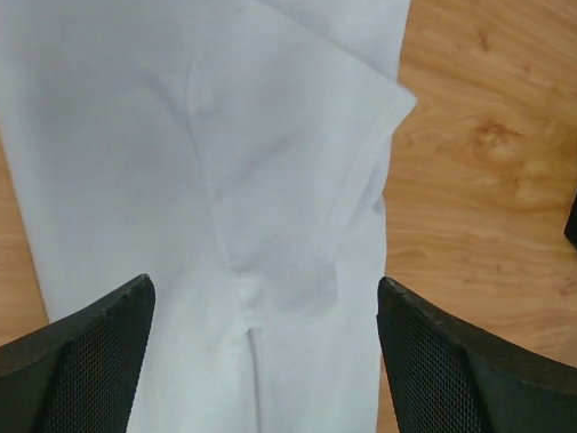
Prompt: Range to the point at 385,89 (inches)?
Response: 11.5

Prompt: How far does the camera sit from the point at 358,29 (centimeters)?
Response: 27.0

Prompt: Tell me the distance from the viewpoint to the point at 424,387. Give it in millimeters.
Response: 103

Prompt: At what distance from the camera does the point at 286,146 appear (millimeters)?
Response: 264

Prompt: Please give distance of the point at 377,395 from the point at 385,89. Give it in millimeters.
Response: 240

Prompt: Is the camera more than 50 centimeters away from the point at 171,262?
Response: no

